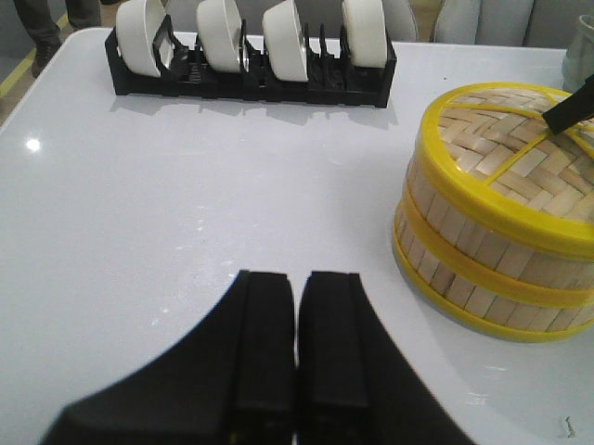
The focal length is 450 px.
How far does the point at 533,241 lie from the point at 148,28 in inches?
21.57

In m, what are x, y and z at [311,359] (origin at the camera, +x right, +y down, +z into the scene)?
(0.002, 0.028, 0.082)

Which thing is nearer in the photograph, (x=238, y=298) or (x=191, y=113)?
(x=238, y=298)

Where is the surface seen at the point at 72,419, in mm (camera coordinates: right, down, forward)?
(-30, 29, 61)

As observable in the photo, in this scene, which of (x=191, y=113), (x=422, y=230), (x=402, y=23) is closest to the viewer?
(x=422, y=230)

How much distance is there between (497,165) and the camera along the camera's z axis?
1.178ft

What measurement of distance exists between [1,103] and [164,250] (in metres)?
2.010

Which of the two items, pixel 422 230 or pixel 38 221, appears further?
pixel 38 221

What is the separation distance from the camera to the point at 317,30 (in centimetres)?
93.5

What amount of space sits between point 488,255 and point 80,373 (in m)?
0.342

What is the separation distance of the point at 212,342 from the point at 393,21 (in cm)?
88.7

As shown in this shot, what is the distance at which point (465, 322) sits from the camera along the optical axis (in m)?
0.421

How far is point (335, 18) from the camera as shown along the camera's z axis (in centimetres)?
91.8

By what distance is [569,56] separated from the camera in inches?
28.19

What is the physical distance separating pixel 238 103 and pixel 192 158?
14.0cm

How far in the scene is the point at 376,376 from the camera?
7.8 centimetres

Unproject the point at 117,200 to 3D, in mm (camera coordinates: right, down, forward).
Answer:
(-203, -1, 515)

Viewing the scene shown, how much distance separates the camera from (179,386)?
0.229 ft

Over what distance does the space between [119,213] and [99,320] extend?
0.436 feet

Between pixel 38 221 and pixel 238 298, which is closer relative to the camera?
pixel 238 298

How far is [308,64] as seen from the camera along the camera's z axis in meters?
0.707

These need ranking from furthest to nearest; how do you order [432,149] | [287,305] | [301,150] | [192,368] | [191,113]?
[191,113]
[301,150]
[432,149]
[287,305]
[192,368]

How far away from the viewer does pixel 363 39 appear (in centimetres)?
62.9
